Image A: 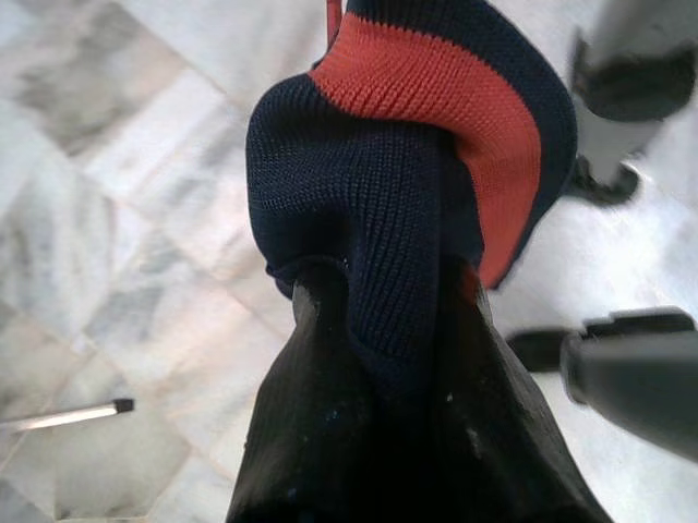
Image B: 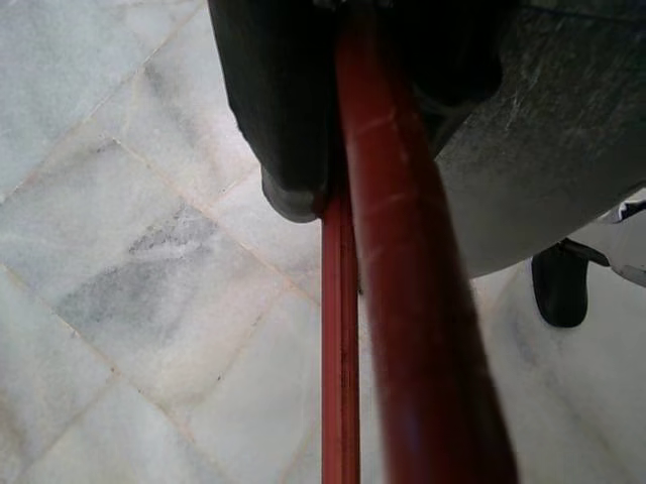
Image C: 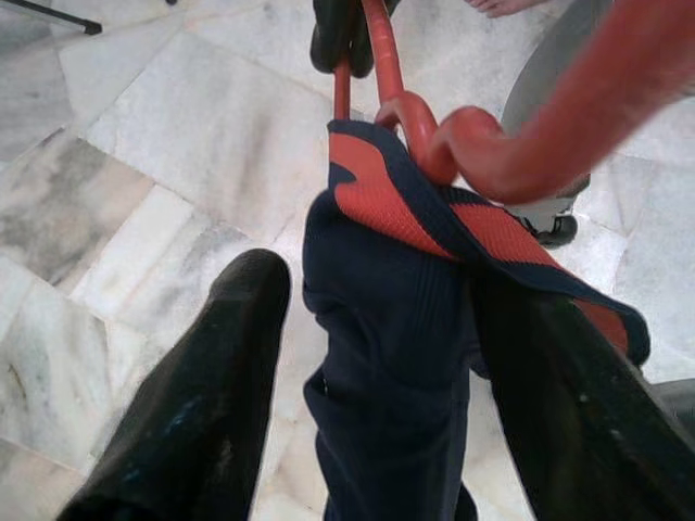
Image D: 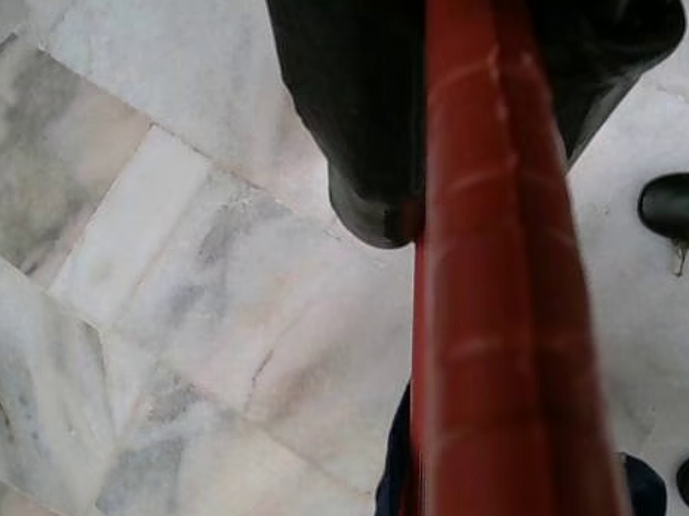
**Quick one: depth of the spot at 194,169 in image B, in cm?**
59.7

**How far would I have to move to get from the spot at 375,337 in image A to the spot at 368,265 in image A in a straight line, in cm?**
1.1

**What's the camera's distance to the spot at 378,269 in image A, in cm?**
6.3

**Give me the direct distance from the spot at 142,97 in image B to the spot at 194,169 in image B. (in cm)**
14.9

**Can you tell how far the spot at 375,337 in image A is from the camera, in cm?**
6.0

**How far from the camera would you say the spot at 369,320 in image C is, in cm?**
9.7

